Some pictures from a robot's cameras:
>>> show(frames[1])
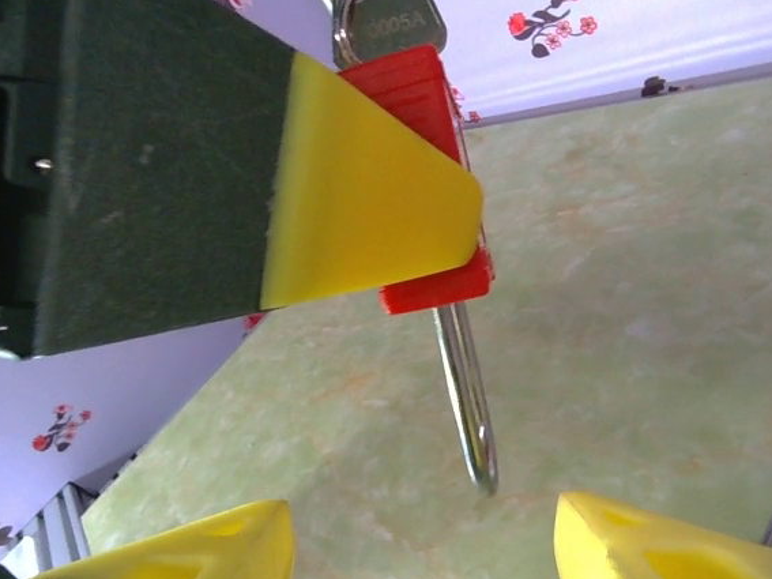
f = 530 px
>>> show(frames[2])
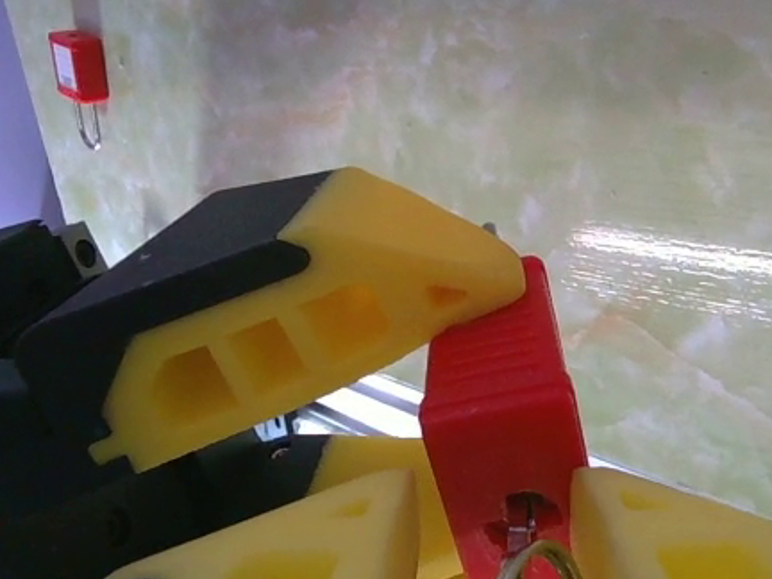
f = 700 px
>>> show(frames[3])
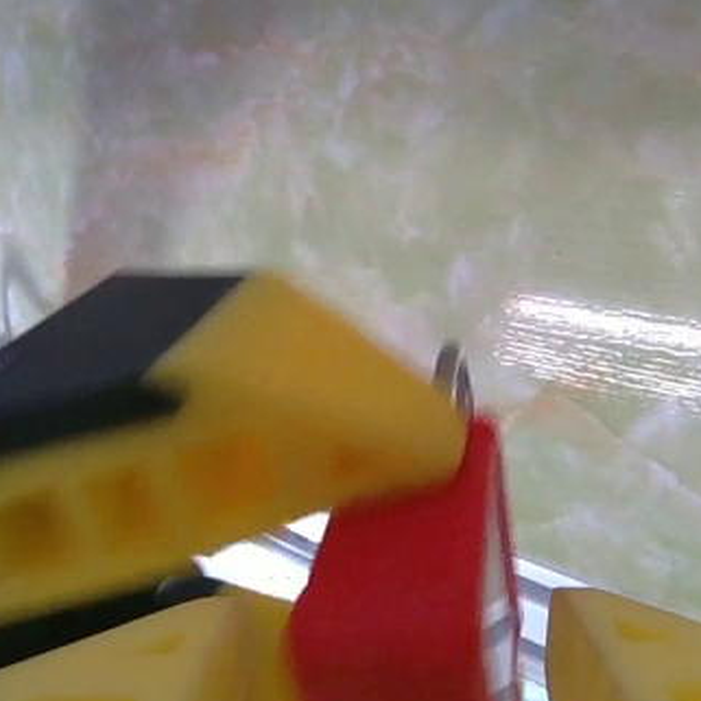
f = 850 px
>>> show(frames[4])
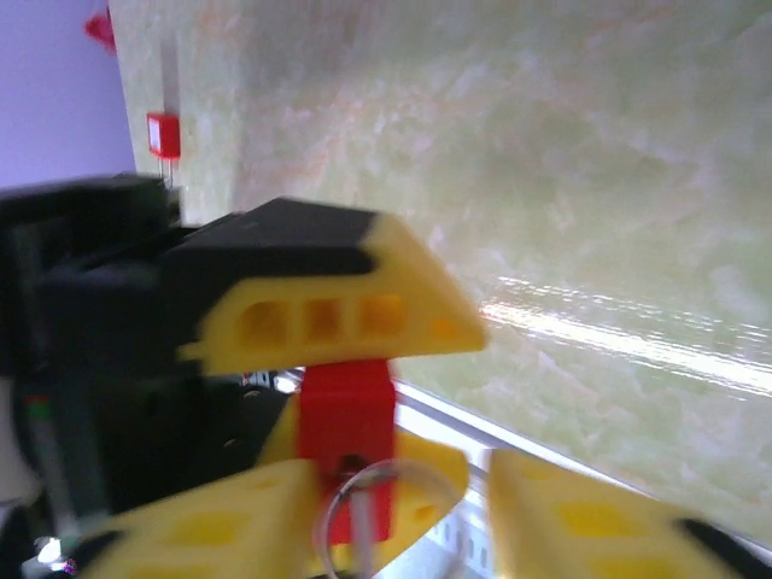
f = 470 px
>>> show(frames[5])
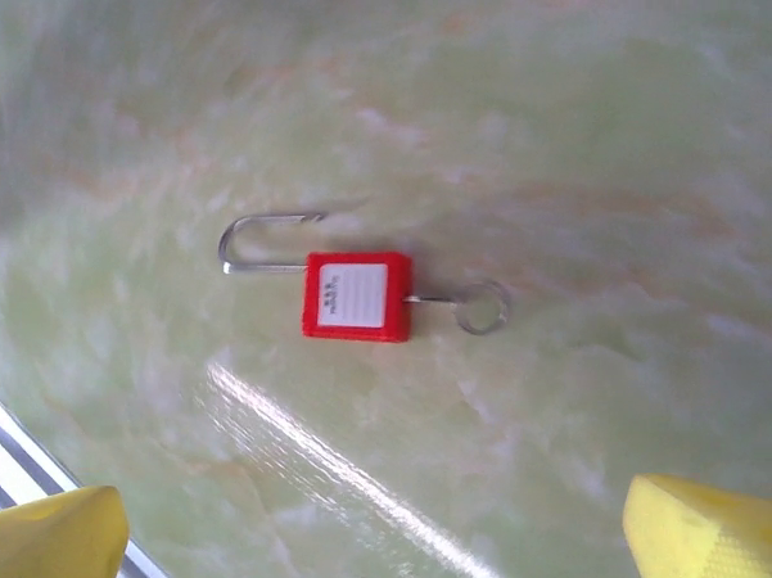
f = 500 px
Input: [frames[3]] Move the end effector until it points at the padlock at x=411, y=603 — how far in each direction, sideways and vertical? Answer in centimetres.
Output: Right by 0.1 cm / up by 0.9 cm.
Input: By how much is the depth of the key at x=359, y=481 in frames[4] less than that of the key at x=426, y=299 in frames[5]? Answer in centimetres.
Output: 13.2 cm.
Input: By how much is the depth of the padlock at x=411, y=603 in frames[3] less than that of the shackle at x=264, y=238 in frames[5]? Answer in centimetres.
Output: 17.3 cm.
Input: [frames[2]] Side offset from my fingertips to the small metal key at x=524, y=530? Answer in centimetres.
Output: Right by 0.4 cm.
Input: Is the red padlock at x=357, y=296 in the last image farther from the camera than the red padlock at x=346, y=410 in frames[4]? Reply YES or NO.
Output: YES.
